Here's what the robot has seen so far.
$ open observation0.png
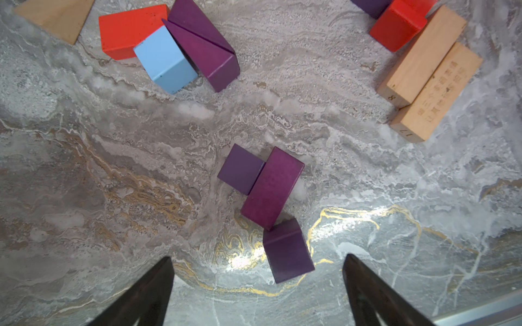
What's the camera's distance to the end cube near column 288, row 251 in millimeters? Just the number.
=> 133
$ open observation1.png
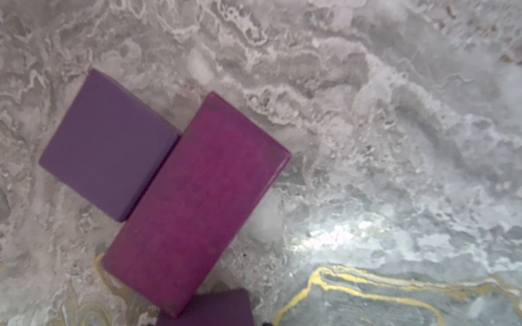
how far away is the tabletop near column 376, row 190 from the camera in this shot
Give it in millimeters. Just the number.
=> 104
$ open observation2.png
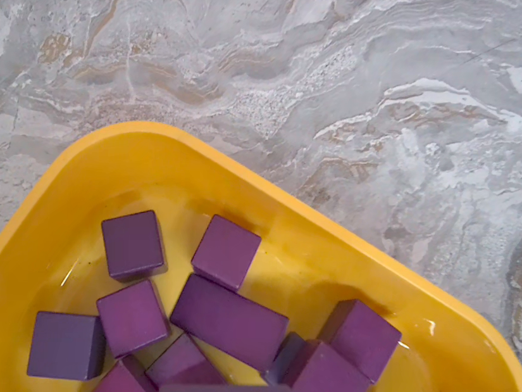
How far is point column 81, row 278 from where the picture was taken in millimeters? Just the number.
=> 237
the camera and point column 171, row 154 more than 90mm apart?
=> yes
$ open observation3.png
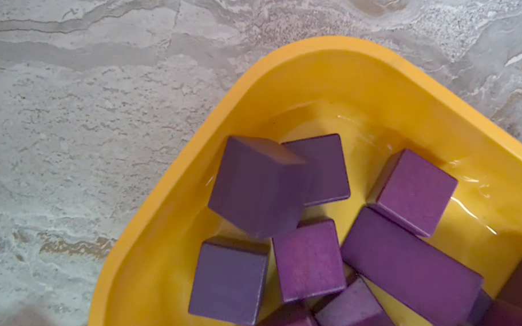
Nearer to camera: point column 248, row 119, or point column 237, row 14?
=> point column 248, row 119
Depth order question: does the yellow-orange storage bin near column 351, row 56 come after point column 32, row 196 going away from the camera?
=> no
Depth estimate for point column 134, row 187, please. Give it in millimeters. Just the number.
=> 217
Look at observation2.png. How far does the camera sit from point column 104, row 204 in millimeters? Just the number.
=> 239
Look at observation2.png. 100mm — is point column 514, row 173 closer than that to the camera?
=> no
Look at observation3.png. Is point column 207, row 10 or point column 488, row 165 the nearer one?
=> point column 488, row 165
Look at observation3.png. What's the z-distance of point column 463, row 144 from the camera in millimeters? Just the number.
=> 156
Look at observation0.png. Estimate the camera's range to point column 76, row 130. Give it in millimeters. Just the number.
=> 172
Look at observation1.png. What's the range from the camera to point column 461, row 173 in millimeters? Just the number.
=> 108
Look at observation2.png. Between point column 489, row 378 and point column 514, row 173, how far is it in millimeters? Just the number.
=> 140
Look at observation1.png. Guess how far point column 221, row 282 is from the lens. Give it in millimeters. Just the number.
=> 98
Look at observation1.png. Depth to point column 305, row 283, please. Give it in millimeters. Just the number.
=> 103
